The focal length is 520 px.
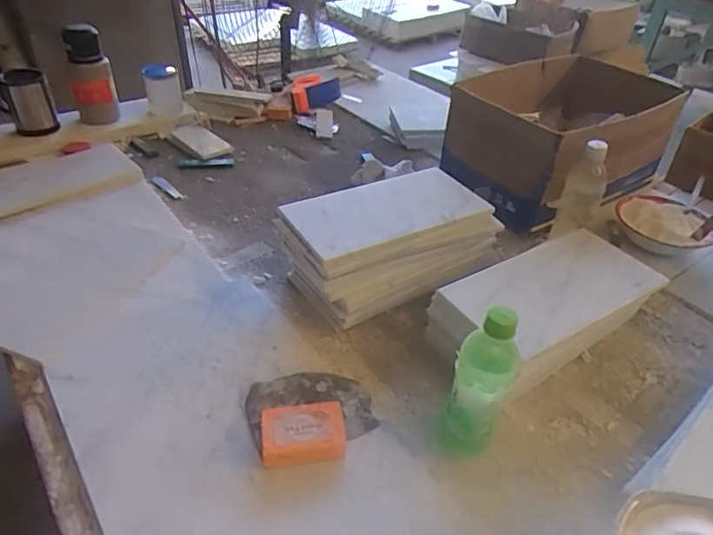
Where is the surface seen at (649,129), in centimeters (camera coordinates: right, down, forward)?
(51.0, -24.0, 91.1)

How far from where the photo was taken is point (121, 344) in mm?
712

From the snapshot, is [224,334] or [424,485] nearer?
[424,485]

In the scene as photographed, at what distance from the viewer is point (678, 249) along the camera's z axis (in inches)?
35.84

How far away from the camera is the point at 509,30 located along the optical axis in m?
1.937

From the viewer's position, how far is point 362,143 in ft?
4.013

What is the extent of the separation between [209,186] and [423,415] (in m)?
0.664

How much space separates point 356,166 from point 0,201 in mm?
701

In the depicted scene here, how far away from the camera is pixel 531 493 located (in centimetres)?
58.2

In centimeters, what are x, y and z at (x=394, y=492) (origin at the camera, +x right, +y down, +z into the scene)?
(4.1, 24.3, 56.6)

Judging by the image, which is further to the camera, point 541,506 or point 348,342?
point 348,342

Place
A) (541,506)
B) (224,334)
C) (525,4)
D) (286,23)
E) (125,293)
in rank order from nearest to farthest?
1. (541,506)
2. (224,334)
3. (125,293)
4. (286,23)
5. (525,4)

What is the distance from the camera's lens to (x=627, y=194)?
40.82 inches

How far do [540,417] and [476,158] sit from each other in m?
0.523

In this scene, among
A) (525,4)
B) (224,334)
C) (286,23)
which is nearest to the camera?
(224,334)

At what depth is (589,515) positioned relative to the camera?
55.5 centimetres

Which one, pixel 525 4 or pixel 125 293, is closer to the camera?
pixel 125 293

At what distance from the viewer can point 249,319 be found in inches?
29.71

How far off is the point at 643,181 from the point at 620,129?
0.245 meters

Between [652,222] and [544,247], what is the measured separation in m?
0.246

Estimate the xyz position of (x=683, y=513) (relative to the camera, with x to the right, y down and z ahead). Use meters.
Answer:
(0.274, 0.206, 0.438)

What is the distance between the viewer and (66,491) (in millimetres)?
570

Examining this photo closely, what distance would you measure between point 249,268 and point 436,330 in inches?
13.34
